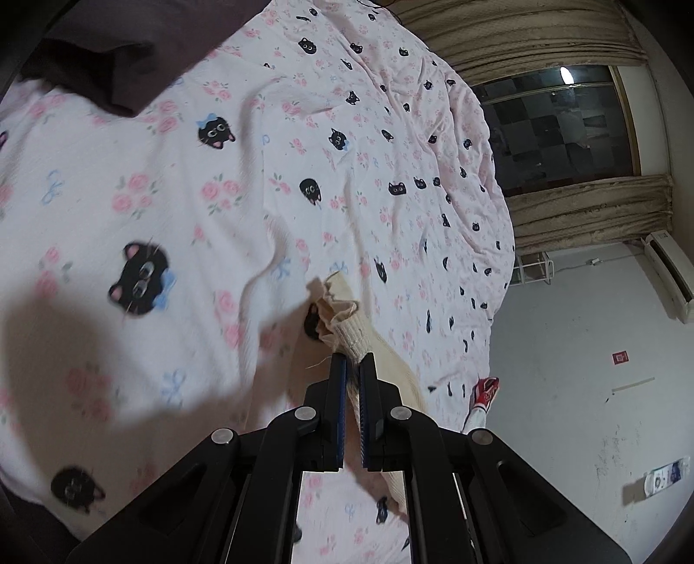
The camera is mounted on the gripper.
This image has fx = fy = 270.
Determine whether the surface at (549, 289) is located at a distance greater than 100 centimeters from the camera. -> yes
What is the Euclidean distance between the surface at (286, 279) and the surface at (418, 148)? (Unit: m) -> Approximately 0.565 meters.
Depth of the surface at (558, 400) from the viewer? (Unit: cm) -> 108.7 centimeters from the camera.
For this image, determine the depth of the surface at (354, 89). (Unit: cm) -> Somewhere near 36.3 centimeters.
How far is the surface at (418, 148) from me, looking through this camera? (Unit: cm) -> Maybe 55.4 centimeters.
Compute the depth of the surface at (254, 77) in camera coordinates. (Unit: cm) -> Somewhere near 16.6 centimeters.
